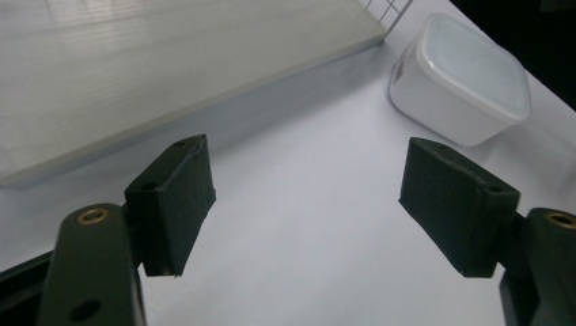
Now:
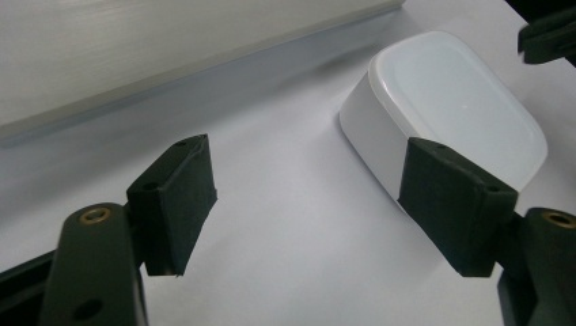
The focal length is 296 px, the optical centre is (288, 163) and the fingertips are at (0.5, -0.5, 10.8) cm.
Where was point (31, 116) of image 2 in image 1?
[46, 160]
